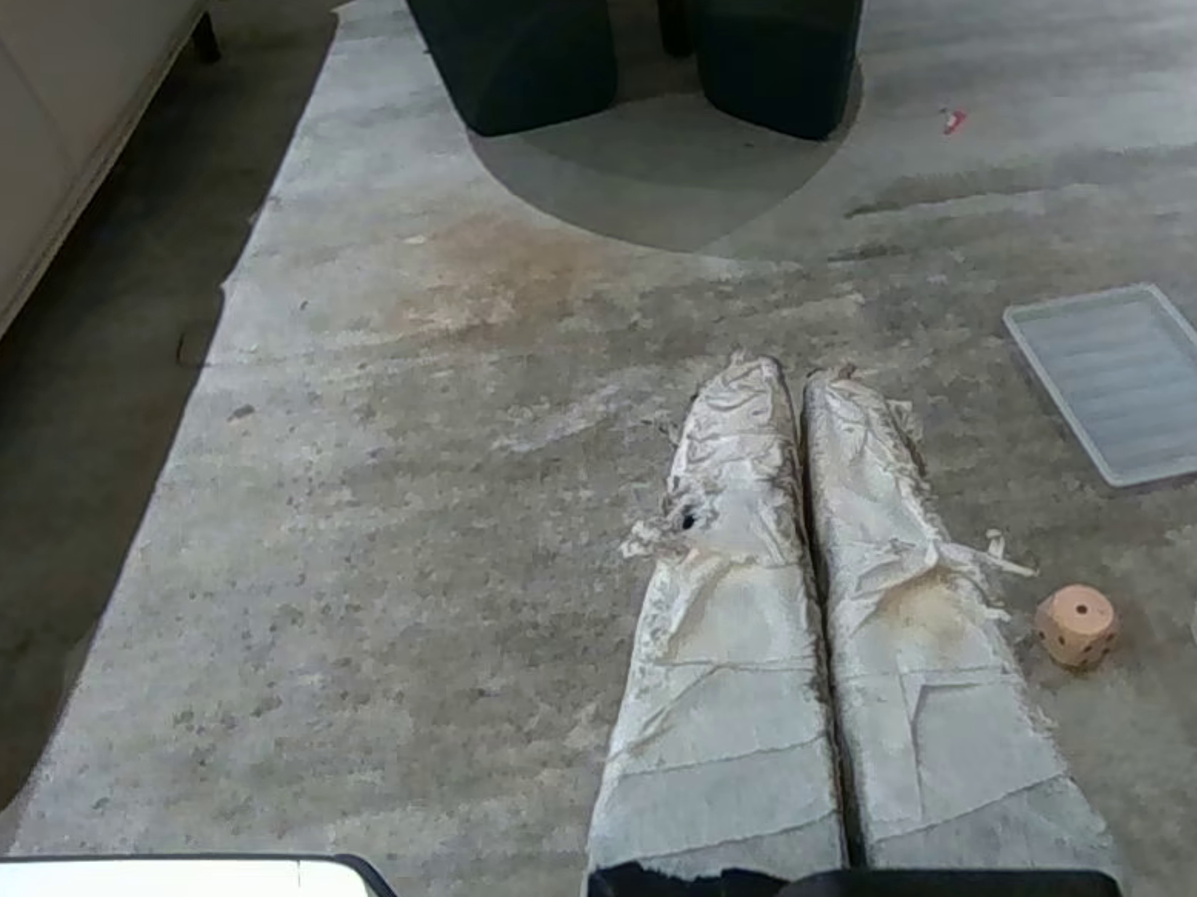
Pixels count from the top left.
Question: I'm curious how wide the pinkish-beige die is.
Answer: 6.4 centimetres

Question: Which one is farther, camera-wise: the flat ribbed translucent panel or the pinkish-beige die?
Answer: the flat ribbed translucent panel

